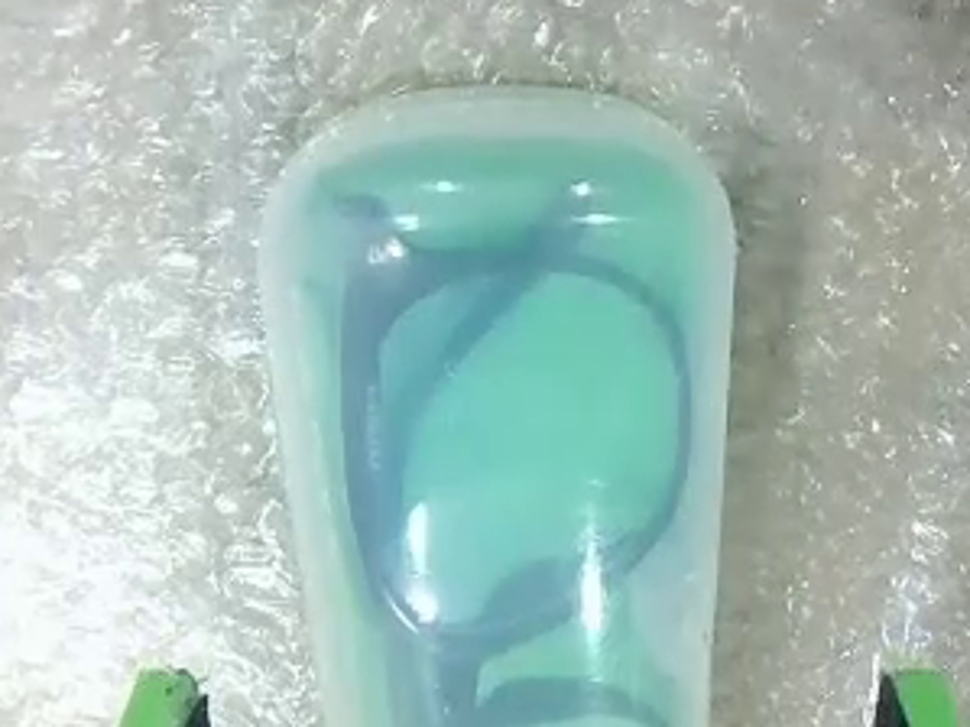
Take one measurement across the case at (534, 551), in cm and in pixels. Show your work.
Real size ≈ 6.2 cm
Opposite edges: (298, 539), (716, 561)
Size in pixels = √((716 − 298)² + (561 − 539)²) = 419 px
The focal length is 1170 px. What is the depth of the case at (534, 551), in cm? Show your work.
Depth = focal length × real size ÷ size in pixels = 1170 × 6.2 ÷ 419 = 17.3 cm
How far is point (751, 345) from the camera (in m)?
0.179
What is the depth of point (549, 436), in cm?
16.1
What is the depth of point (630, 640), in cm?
17.5
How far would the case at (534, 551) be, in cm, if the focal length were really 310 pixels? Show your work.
Depth = focal length × real size ÷ size in pixels = 310 × 6.2 ÷ 419 = 4.6 cm
